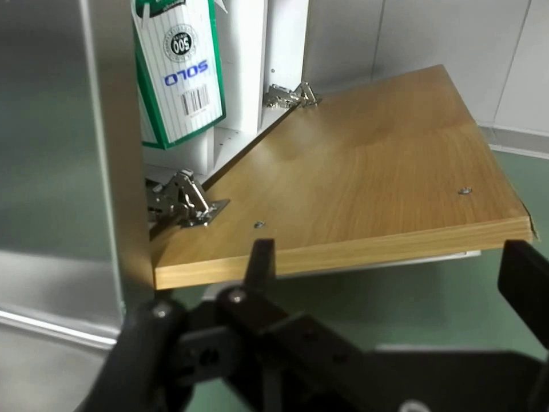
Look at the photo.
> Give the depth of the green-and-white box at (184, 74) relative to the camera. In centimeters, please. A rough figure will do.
39 centimeters
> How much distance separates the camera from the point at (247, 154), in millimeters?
581 millimeters
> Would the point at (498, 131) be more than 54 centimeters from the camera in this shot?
Yes
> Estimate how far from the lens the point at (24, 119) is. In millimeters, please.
243 millimeters
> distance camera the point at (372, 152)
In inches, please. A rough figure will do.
17 inches
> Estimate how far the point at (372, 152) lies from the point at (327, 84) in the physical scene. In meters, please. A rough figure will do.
0.62 meters
